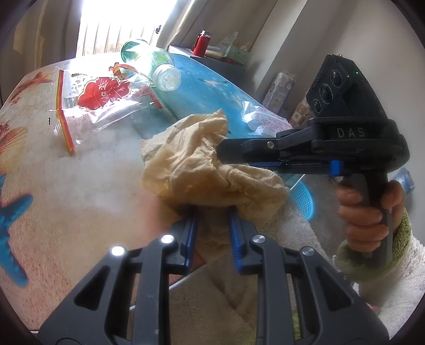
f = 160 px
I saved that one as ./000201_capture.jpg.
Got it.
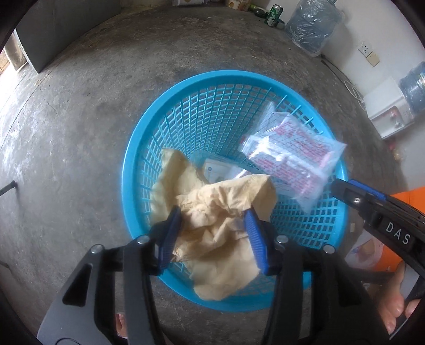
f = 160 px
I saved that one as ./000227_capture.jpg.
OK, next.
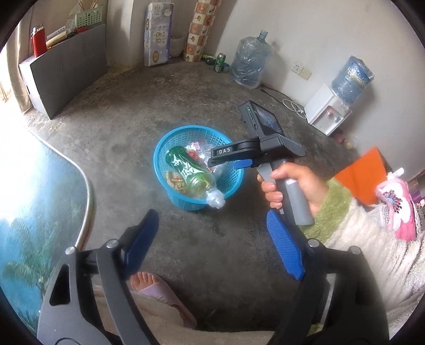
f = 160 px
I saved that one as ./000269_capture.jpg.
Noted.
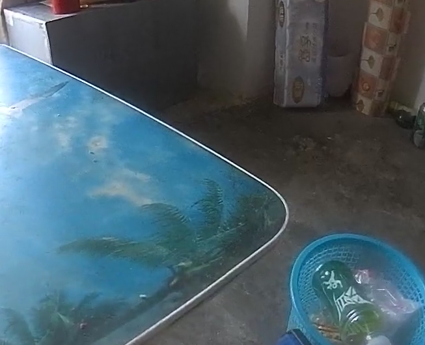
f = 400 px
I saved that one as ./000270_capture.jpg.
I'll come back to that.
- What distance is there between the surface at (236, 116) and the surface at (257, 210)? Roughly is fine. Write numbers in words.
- one hundred fourteen centimetres
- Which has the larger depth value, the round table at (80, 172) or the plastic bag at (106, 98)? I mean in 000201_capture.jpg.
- the plastic bag
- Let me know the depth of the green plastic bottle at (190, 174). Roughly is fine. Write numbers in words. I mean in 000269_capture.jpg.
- forty-one centimetres
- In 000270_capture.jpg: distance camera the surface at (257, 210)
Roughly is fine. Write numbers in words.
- twenty-eight centimetres
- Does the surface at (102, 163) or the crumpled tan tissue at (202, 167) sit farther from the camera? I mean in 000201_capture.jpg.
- the surface at (102, 163)
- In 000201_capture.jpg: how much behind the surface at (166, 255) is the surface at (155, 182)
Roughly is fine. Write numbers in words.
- four centimetres
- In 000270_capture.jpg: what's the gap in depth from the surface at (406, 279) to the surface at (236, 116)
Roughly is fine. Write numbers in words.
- seventy-nine centimetres
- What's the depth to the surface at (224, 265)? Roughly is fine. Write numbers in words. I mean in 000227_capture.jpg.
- ten centimetres
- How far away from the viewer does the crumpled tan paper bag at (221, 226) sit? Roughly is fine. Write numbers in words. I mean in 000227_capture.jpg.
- ten centimetres
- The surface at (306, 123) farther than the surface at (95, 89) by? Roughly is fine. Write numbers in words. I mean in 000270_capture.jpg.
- ninety-nine centimetres
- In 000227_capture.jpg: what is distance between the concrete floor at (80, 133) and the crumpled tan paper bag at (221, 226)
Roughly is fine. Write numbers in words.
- forty-one centimetres
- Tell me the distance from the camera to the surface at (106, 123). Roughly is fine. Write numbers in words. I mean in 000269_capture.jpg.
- sixty-five centimetres
